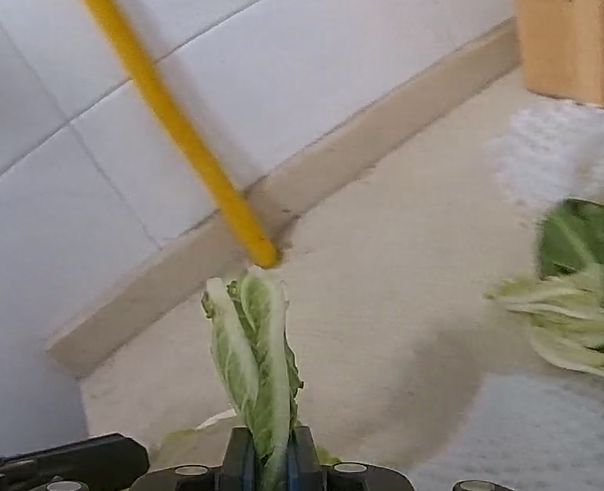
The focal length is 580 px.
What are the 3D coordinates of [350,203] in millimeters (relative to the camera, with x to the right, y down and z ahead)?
(38, -33, 464)

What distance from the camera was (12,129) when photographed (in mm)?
374

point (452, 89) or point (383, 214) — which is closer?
point (383, 214)

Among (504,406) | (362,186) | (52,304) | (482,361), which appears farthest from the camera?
(362,186)

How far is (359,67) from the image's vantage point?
0.475 metres

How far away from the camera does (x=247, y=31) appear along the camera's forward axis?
42.3 cm

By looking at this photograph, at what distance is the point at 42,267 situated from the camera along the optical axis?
0.418 metres

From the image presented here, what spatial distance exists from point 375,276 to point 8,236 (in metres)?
0.267

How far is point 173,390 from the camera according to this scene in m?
0.382

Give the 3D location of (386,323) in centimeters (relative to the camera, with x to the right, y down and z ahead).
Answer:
(5.0, 4.6, 34.7)

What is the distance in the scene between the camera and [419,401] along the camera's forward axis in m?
0.292

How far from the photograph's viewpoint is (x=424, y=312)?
1.114 ft

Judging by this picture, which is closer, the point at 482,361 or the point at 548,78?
the point at 482,361

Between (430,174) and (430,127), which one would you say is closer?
(430,174)

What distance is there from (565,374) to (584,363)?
0.021 metres

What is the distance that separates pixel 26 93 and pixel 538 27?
384 mm

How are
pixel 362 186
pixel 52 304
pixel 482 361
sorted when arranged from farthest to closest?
pixel 362 186, pixel 52 304, pixel 482 361

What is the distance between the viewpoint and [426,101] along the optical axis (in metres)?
0.498

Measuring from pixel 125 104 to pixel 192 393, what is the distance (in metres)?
0.211

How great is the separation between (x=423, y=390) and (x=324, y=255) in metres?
0.155

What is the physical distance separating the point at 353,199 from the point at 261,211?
74 millimetres

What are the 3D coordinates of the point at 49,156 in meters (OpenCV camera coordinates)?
(-0.180, -0.067, 0.394)

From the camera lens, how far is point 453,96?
19.98 inches
